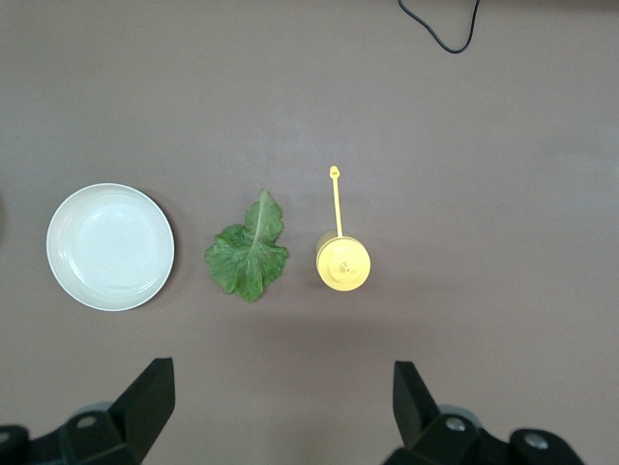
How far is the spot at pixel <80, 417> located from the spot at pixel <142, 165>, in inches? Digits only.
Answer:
21.5
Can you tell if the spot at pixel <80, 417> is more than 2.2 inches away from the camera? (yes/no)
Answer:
Yes
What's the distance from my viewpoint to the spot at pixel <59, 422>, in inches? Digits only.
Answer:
24.4
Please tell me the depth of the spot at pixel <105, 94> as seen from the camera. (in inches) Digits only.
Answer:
22.9
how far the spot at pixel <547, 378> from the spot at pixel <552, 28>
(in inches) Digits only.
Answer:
21.9
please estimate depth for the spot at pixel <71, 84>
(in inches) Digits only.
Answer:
22.9
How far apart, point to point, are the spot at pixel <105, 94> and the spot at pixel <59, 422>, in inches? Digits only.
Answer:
21.4
